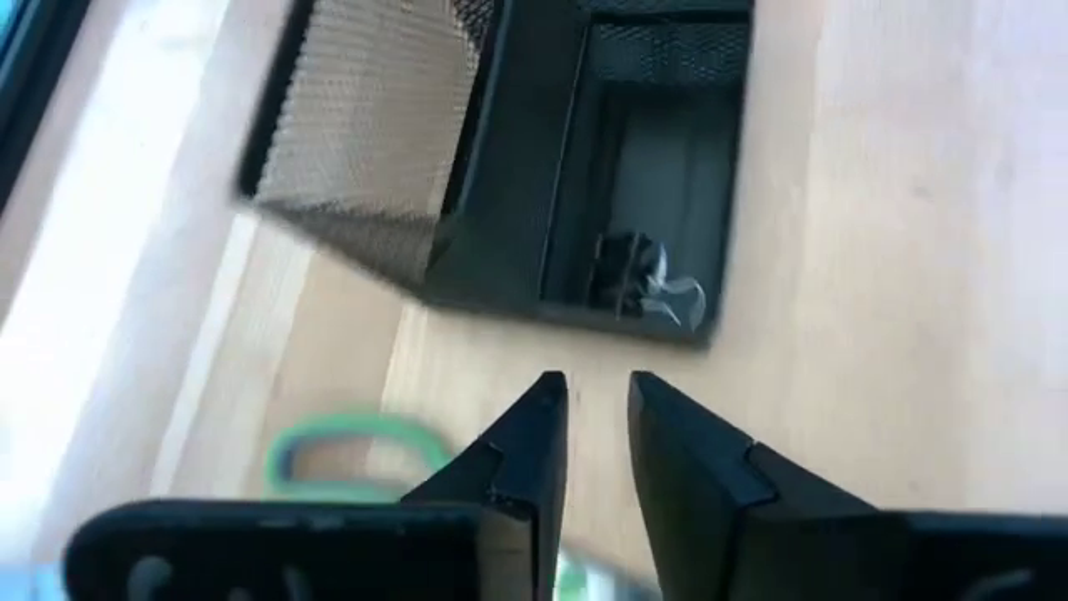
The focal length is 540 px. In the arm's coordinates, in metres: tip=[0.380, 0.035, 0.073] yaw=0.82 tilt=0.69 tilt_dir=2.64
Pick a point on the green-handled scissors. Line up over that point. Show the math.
Green-handled scissors: pixel (354, 451)
Spot straight below the gripper: (618, 433)
Error right in the image ≈ -0.098 m
Error up in the image ≈ -0.004 m
Image right, in the arm's axes = (cos(yaw), sin(yaw)) = (cos(0.82), sin(0.82)) = (0.682, 0.731)
Image up, in the arm's axes = (-sin(yaw), cos(yaw)) = (-0.731, 0.682)
Move = error right · image right + error up · image up = -0.098 · (0.682, 0.731) + (-0.004) · (-0.731, 0.682) = (-0.064, -0.074) m
Goal = tip + move = (0.380, 0.035) + (-0.064, -0.074) = (0.316, -0.039) m
Length of the move = √((-0.064)² + (-0.074)²) = 0.098 m
Lined up already (within 0.02 m)? 0.098 ≥ 0.02, so no
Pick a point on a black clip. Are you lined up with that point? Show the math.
Black clip: pixel (643, 289)
Spot straight below the gripper: (618, 433)
Error right in the image ≈ 0.011 m
Error up in the image ≈ 0.048 m
Image right, in the arm's axes = (cos(yaw), sin(yaw)) = (cos(0.82), sin(0.82)) = (0.682, 0.731)
Image up, in the arm's axes = (-sin(yaw), cos(yaw)) = (-0.731, 0.682)
Move = error right · image right + error up · image up = 0.011 · (0.682, 0.731) + 0.048 · (-0.731, 0.682) = (-0.028, 0.041) m
Goal = tip + move = (0.380, 0.035) + (-0.028, 0.041) = (0.352, 0.076) m
Length of the move = √((-0.028)² + 0.041²) = 0.050 m
Lined up (within 0.02 m)? 0.050 ≥ 0.02, so no
